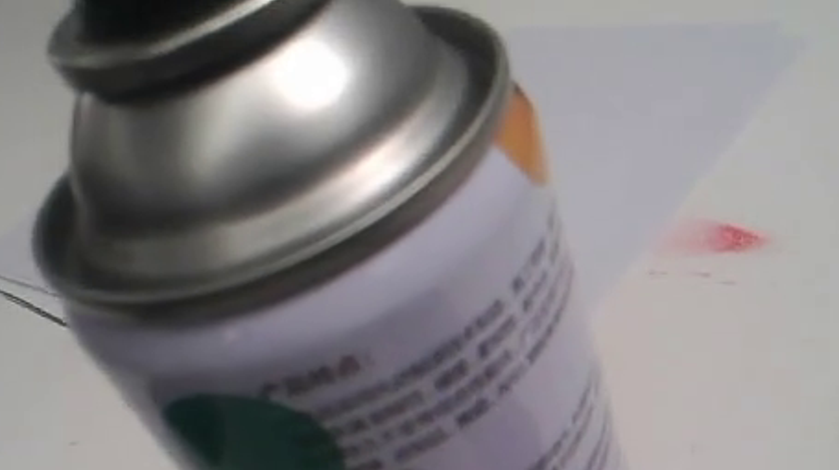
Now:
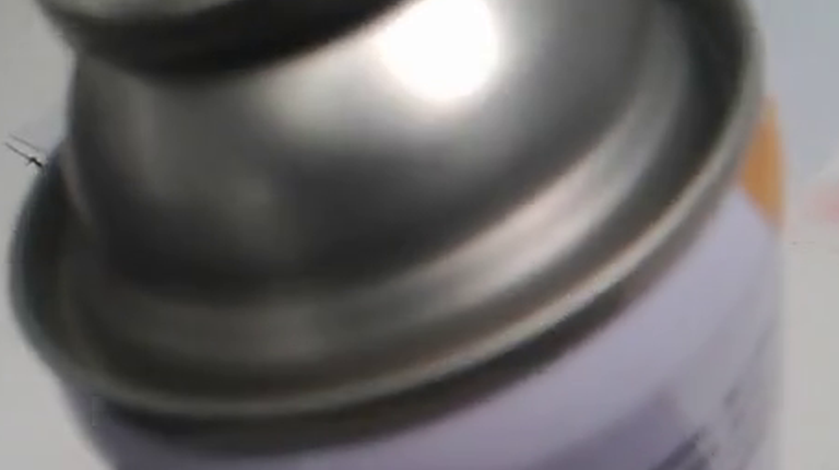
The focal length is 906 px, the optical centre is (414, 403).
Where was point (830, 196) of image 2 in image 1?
[682, 234]
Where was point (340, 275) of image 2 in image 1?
[250, 206]
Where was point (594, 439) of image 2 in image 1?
[421, 299]
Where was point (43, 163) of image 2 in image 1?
out of view
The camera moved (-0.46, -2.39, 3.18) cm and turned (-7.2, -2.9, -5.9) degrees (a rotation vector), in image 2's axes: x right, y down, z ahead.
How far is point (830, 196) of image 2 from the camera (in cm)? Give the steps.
Match in image 1: (682, 234)
Lens distortion: small
Corrected for the turn = (682, 234) rotated by (7.2, 2.9, 5.9) degrees = (765, 142)
Shift in x = 765 - 830 = -65 px
Pixels from centre = 765 - 414 = 351 px
Depth = (focal length * move right - pixels from centre * move ahead) / shift = (906 * (-0.46) - 351 * 3.18) / (-65) = (-416.76 - 1116.18) / (-65) = -1532.94 / (-65) = 23.6 cm
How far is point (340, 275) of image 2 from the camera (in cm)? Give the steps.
Match in image 1: (250, 206)
Lens distortion: small
Corrected for the turn = (250, 206) rotated by (7.2, 2.9, 5.9) degrees = (319, 71)
Shift in y = 71 - 275 = -204 px
Pixels from centre = 71 - 403 = -332 px
Depth = (focal length * move down - pixels from centre * move ahead) / shift = (906 * (-2.39) - (-332) * 3.18) / (-204) = (-2165.34 - (-1055.76)) / (-204) = -1109.58 / (-204) = 5.4 cm
